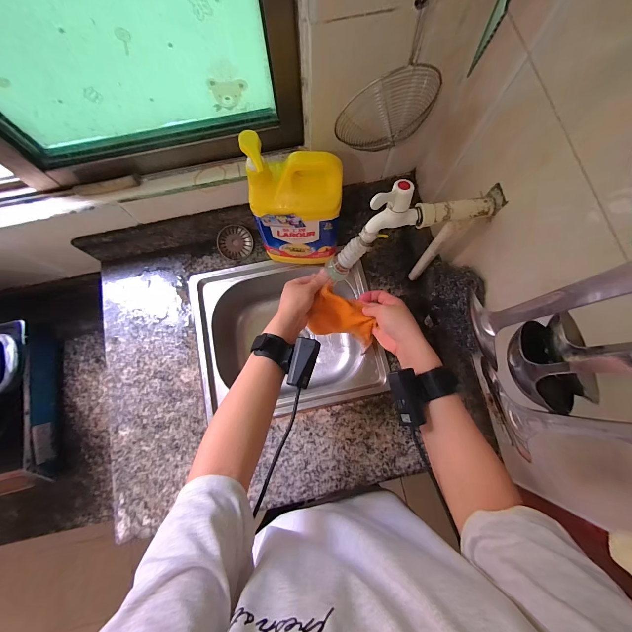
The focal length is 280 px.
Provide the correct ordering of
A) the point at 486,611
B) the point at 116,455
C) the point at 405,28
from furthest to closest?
the point at 116,455 > the point at 405,28 > the point at 486,611

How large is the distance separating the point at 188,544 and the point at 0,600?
5.804 ft

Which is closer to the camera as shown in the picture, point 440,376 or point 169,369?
point 440,376

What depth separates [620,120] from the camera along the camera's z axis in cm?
22.7

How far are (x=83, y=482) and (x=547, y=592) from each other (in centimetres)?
88.3

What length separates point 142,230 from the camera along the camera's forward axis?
58.5 cm

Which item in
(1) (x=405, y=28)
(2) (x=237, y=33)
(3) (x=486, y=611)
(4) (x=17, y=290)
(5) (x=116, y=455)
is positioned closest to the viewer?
(3) (x=486, y=611)

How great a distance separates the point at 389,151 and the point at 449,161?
0.113 m

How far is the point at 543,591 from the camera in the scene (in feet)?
0.744

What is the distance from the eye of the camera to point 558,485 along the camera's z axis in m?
0.375

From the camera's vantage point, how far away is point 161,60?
39.8 cm

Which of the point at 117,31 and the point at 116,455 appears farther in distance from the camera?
the point at 116,455

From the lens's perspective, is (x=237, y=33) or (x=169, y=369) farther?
(x=169, y=369)

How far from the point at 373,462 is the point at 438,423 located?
24.3 centimetres

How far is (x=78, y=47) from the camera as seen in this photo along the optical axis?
0.352 meters

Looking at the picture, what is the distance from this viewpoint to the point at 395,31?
0.335m

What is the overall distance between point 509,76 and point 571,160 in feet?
0.455

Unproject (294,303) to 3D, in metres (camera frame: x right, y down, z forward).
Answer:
(-0.034, -0.019, 0.440)

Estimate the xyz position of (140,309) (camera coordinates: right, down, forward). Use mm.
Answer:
(-389, -14, 630)

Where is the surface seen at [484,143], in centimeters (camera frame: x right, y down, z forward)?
(22.7, -23.3, 38.2)

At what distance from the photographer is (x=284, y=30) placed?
36.1cm

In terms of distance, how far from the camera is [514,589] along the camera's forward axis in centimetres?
24.1

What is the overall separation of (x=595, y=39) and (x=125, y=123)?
0.579 meters
